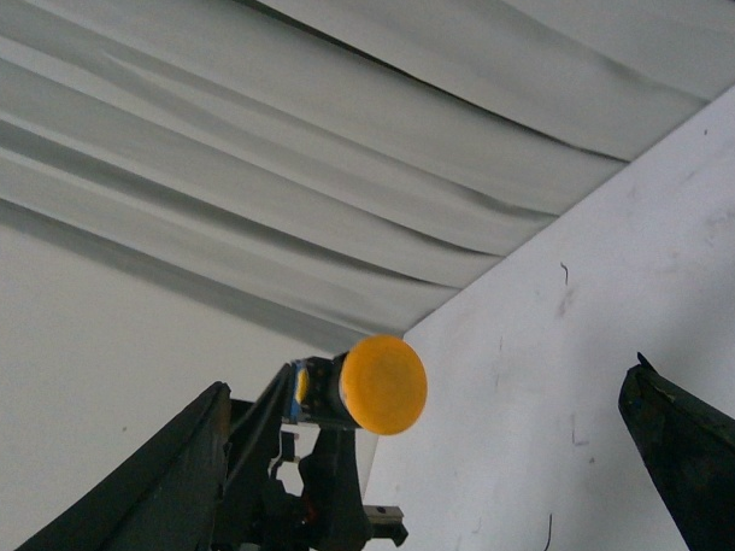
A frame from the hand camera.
1. Is the distance from the camera to pixel 262,456 greater than the distance to the yellow cap at 382,385?
yep
2. what depth is pixel 250,421 at
Tell me briefly.
Around 22.8 cm.
3. Is pixel 288,46 out past 80 cm from the camera?
nope
4. Estimate how far the yellow cap at 382,385 lies from pixel 194,438 in the physical scene. Tell me briefly.
I get 12.0 cm.
5. Is pixel 676,247 farther from the camera than pixel 333,165, or is it the other way around? Tell me briefly.
Pixel 333,165 is further away.
